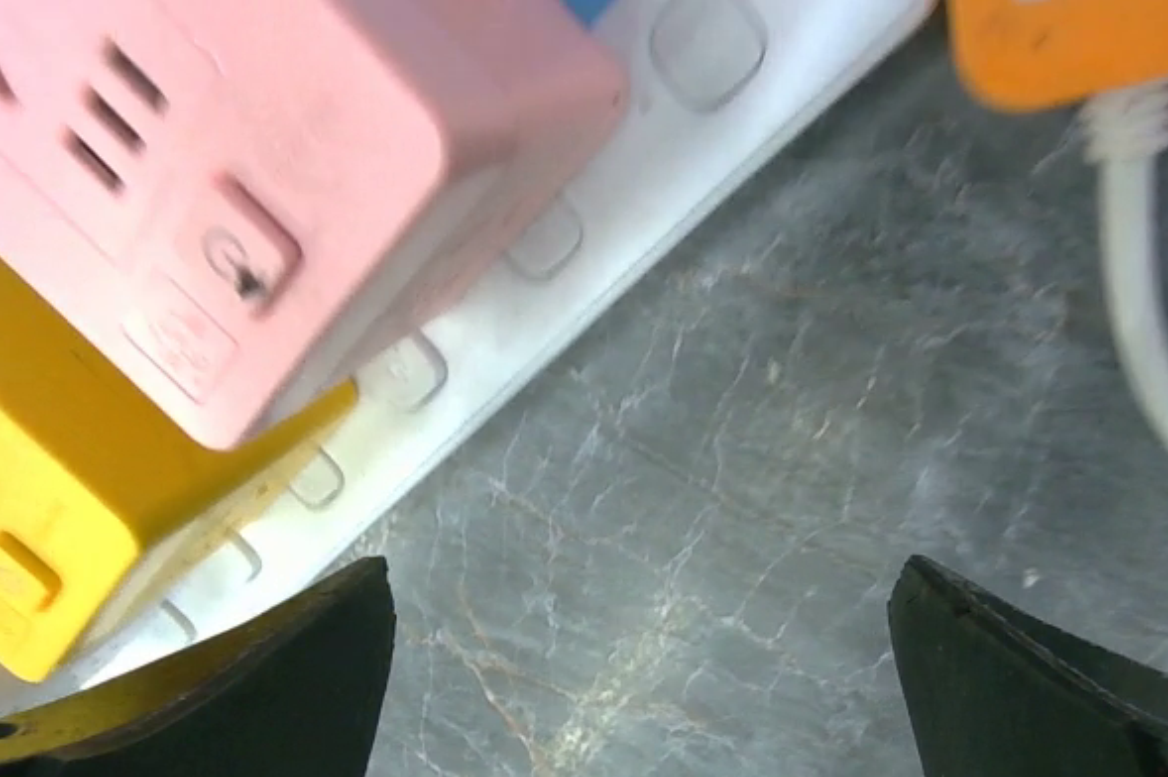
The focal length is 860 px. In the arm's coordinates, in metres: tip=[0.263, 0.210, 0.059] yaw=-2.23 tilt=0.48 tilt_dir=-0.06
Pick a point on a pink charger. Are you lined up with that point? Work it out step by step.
Pink charger: at (248, 171)
Spot straight below the gripper: (709, 442)
Error right in the picture ≈ -0.032 m
Error up in the picture ≈ 0.072 m
Picture right, in the arm's axes = (cos(yaw), sin(yaw)) = (cos(-2.23), sin(-2.23)) = (-0.612, -0.790)
Picture up, in the arm's axes = (-sin(yaw), cos(yaw)) = (0.790, -0.612)
Move = error right · picture right + error up · picture up = -0.032 · (-0.612, -0.790) + 0.072 · (0.790, -0.612) = (0.076, -0.019) m
Target = tip + move = (0.263, 0.210) + (0.076, -0.019) = (0.339, 0.191) m
Length of the move = √(0.076² + (-0.019)²) = 0.078 m
Lined up (within 0.02 m)? 0.078 ≥ 0.02, so no
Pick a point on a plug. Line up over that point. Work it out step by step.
Plug: at (8, 478)
Spot straight below the gripper: (709, 442)
Error right in the picture ≈ -0.090 m
Error up in the picture ≈ 0.024 m (as if seen from straight overhead; perspective puts the point's pixel below the landing spot)
Picture right, in the arm's axes = (cos(yaw), sin(yaw)) = (cos(-2.23), sin(-2.23)) = (-0.612, -0.790)
Picture up, in the arm's axes = (-sin(yaw), cos(yaw)) = (0.790, -0.612)
Move = error right · picture right + error up · picture up = -0.090 · (-0.612, -0.790) + 0.024 · (0.790, -0.612) = (0.074, 0.056) m
Target = tip + move = (0.263, 0.210) + (0.074, 0.056) = (0.337, 0.266) m
Length of the move = √(0.074² + 0.056²) = 0.093 m
Lined up before the move (within 0.02 m)? 0.093 ≥ 0.02, so no
